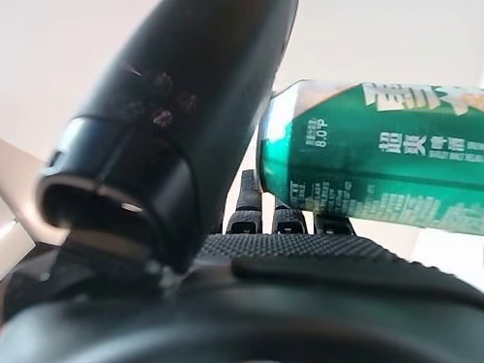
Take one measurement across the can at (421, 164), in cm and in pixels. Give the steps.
True span ≈ 5.7 cm
Edges: (417, 225), (427, 85)
Span in the image = √((427 - 417)² + (225 - 85)²) = 140 px
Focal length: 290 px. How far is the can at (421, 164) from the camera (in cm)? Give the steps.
Distance = focal length × true span / span in the image = 290 × 5.7 / 140 = 11.8 cm
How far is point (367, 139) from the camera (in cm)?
11.1
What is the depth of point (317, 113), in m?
0.117
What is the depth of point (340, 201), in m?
0.121
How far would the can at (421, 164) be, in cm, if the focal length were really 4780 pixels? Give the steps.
Distance = focal length × true span / span in the image = 4780 × 5.7 / 140 = 194.6 cm
